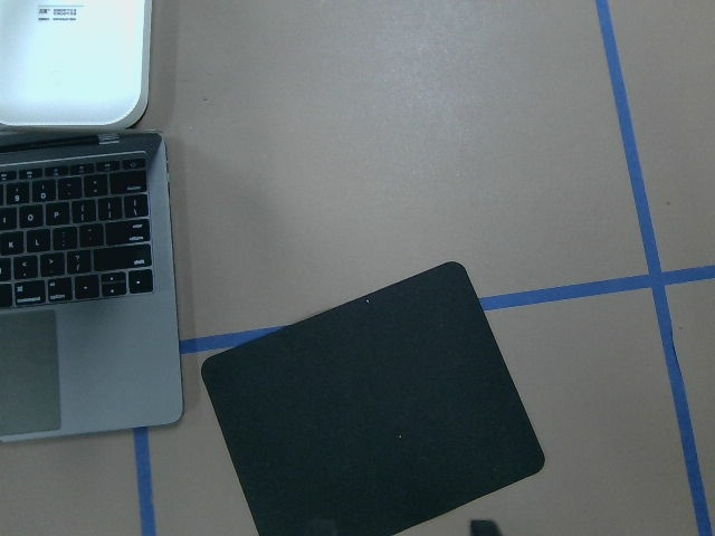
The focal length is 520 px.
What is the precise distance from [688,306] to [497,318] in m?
0.15

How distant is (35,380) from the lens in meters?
0.36

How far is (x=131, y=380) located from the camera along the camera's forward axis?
1.201 ft

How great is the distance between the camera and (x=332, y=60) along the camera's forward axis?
0.40 metres

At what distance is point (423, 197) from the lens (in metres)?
0.39

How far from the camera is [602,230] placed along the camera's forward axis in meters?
0.39

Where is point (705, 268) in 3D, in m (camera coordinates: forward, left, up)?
(0.391, -0.265, -0.002)

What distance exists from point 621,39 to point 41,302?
19.12 inches

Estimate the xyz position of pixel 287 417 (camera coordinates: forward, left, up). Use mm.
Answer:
(371, 50, -109)

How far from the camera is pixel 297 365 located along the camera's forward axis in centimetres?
37.5

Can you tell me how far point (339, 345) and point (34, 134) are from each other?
27.5 cm

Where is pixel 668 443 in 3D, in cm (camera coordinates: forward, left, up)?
(37.5, -22.7, -13.0)

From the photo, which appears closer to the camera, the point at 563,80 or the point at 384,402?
the point at 384,402

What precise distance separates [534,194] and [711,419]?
0.689 feet

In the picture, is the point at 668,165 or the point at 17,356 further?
the point at 668,165

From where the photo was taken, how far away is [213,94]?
39.7 cm

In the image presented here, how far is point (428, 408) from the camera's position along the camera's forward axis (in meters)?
0.37

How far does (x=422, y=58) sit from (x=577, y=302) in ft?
0.73

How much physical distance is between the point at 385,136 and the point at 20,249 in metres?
0.28

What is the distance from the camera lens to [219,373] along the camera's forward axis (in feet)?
1.23

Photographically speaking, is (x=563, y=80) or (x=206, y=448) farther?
(x=563, y=80)
